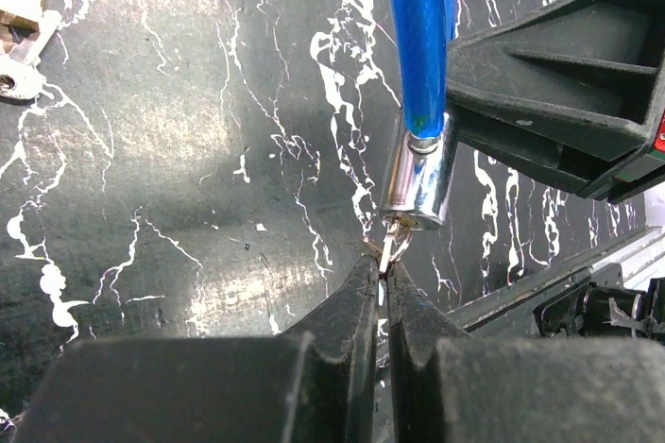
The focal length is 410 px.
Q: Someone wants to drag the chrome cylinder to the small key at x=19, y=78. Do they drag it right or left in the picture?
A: left
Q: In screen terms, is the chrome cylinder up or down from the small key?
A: down
